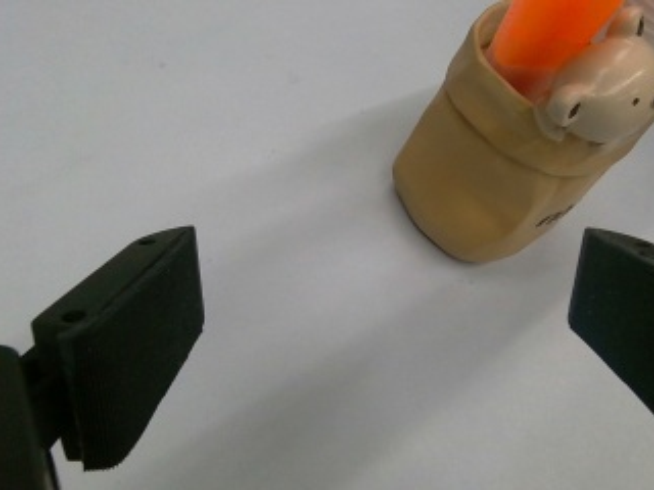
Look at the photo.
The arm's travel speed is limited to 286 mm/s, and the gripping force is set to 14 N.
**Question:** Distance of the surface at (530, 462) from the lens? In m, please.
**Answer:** 0.153 m

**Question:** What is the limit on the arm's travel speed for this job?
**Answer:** The arm's travel speed is limited to 286 mm/s.

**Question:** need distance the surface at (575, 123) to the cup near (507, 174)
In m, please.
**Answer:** 0.033 m

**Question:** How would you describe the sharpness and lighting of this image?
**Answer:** The image is slightly soft and grainy, with diffuse lighting that casts faint, broad shadows on the pale surface.

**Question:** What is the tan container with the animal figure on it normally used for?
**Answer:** It is normally used for holding pens, pencils or similar small items.

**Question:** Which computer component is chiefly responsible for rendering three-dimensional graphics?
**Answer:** The graphics processing unit (GPU).

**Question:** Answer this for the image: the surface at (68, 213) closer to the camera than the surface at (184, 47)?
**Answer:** yep

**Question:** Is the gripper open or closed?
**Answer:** The gripper is open.

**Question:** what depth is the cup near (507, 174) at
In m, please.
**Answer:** 0.145 m

